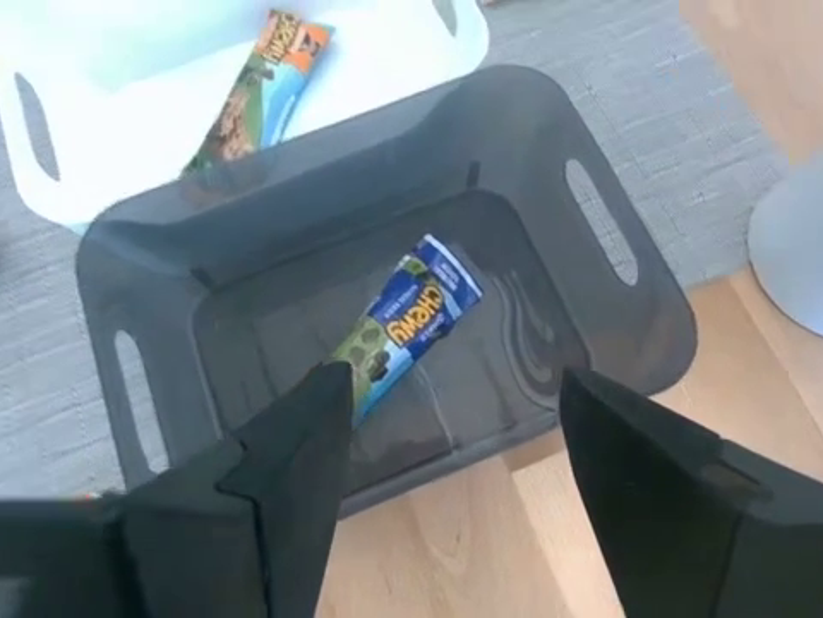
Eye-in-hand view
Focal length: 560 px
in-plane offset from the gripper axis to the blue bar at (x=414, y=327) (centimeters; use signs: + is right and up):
(-0.5, -3.7)
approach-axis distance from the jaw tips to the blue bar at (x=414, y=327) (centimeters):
13.1
